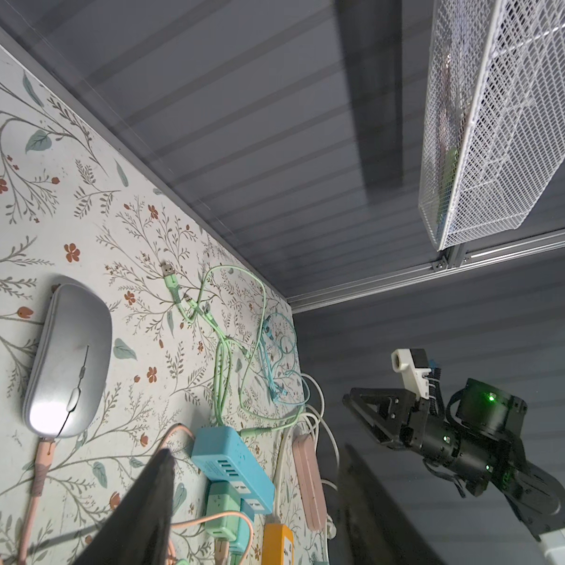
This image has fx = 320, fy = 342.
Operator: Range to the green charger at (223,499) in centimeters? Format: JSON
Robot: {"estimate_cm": 36.3}
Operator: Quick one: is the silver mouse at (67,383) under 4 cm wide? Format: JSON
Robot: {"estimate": false}
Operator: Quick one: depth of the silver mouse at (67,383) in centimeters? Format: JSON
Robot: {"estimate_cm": 22.9}
